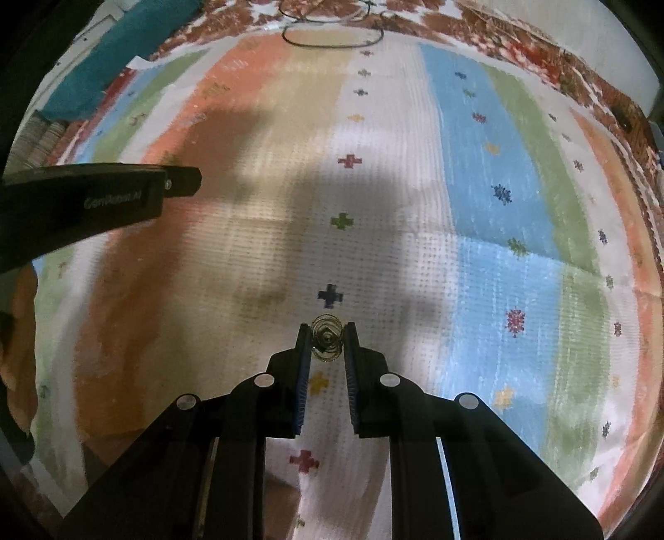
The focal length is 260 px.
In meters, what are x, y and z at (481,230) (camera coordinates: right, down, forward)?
(0.117, -0.032, 0.173)

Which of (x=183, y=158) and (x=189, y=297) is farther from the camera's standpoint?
(x=183, y=158)

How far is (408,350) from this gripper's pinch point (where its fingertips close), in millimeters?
54

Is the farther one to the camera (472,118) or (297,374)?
(472,118)

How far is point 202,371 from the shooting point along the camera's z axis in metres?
0.152

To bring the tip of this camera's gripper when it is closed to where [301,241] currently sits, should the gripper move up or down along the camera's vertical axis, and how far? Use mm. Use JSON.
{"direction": "up", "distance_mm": 58}

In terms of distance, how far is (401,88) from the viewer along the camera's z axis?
234 mm

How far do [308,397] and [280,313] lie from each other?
0.058 meters

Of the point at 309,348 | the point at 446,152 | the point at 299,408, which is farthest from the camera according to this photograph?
the point at 446,152

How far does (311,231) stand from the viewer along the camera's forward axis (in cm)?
18.0

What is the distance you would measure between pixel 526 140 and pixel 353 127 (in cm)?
22.3

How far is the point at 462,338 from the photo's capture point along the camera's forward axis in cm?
15.1

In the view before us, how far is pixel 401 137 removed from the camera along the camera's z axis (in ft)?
0.678

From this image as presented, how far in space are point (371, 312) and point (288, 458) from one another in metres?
0.114

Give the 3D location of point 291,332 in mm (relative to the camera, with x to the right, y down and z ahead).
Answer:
(-26, 39, 159)

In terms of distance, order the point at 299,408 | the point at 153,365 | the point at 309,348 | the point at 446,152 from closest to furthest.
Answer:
the point at 299,408, the point at 309,348, the point at 153,365, the point at 446,152

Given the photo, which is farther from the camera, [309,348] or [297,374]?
[309,348]

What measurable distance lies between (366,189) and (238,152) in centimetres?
12.4

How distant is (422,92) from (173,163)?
0.947ft

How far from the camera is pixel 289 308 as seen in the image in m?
0.164

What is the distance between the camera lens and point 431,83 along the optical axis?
24.2 cm

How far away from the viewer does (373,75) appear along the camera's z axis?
0.801ft

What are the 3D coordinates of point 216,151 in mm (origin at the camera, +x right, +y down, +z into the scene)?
(-112, -117, 210)

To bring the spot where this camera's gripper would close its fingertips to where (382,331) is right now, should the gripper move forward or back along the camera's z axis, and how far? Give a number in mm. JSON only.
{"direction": "forward", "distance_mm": 27}

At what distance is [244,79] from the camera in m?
0.251

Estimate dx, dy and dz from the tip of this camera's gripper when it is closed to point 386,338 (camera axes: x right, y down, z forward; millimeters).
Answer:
(33, 5, 25)

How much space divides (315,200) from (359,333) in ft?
0.334
